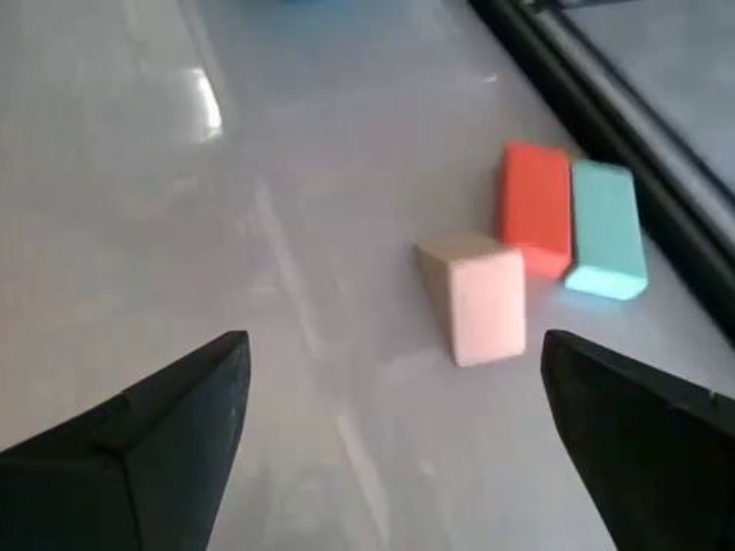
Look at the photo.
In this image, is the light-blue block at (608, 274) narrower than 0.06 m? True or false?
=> True
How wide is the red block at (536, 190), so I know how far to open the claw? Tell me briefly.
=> Best guess: 0.031 m.
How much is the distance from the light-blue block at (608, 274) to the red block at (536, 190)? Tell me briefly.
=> approx 0.047 m
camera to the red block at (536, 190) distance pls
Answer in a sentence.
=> The red block at (536, 190) sits about 0.220 m away.
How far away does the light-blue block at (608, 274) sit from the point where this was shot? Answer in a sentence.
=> I'd say 0.201 m.
